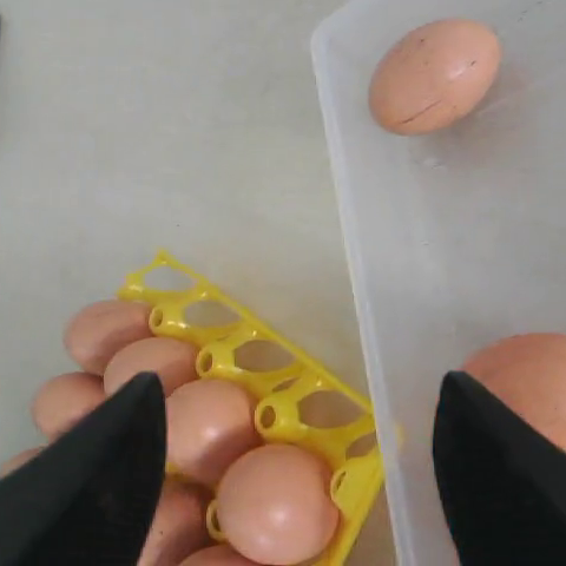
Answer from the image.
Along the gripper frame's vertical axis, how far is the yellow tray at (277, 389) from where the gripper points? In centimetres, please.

7.6 cm down.

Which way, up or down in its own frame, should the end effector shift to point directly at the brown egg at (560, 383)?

Down.

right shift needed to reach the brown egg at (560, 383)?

yes

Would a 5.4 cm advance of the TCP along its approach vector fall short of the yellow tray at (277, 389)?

yes

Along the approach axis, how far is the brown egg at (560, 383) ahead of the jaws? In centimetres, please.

Roughly 5.2 cm.

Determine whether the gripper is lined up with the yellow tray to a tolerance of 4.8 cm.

no

